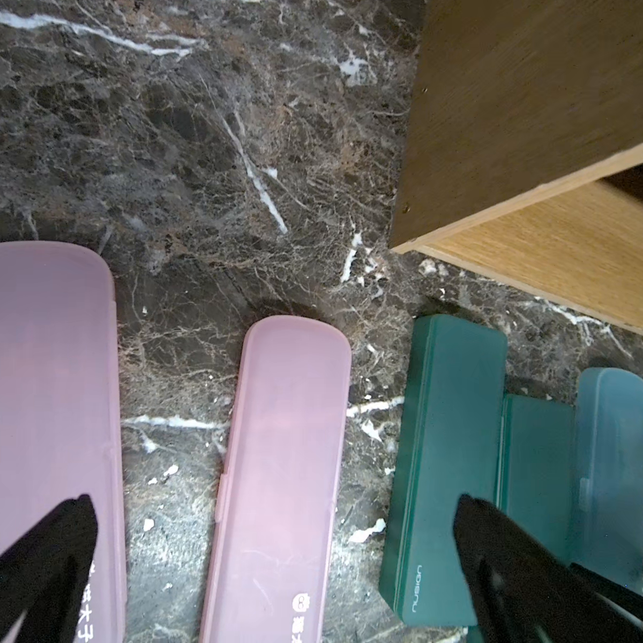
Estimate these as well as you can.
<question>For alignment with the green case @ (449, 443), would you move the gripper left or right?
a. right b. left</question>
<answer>a.</answer>
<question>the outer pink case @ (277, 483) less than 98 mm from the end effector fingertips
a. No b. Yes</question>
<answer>a.</answer>
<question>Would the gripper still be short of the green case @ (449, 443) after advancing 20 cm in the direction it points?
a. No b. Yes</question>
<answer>a.</answer>
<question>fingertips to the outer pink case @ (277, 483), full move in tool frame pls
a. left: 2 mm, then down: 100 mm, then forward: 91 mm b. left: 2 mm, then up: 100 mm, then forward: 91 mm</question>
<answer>a.</answer>
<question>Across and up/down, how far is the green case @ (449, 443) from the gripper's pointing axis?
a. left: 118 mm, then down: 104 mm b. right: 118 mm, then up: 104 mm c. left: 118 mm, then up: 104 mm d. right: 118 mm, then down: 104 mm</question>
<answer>d.</answer>
